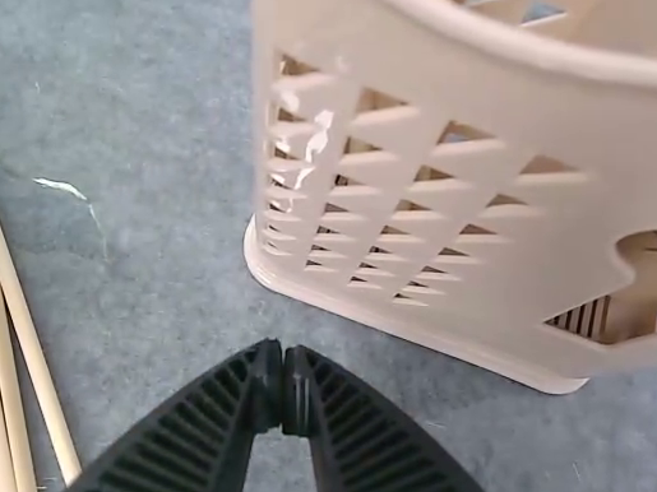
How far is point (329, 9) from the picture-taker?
0.278 feet

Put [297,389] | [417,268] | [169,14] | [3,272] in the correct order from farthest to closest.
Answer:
[169,14]
[3,272]
[417,268]
[297,389]

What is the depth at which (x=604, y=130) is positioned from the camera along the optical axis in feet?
0.283

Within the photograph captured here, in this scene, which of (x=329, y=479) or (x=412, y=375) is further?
(x=412, y=375)

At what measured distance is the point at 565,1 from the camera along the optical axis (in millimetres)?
150

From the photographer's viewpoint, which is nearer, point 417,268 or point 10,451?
point 417,268

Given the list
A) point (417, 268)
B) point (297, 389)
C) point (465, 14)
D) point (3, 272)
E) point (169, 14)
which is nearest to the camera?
point (465, 14)

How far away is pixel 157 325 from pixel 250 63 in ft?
0.402

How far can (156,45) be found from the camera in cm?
25.3

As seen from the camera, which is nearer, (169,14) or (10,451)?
(10,451)

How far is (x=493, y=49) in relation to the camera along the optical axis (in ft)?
0.258

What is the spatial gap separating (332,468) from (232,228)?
0.148 metres

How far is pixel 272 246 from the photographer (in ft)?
0.622

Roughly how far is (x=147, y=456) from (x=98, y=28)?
0.216 m

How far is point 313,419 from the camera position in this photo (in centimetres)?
11.1

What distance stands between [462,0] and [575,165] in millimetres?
80

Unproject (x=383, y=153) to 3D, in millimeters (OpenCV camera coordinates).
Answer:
(11, -18, 114)

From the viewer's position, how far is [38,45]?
0.245m

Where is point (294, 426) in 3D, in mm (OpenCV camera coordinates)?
(-7, 38, 121)

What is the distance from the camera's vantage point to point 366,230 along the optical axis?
5.89 inches

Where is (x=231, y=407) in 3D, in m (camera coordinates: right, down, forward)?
(-0.018, 0.031, 0.108)

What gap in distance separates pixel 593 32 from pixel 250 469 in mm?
168

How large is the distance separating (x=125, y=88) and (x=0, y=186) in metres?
0.063
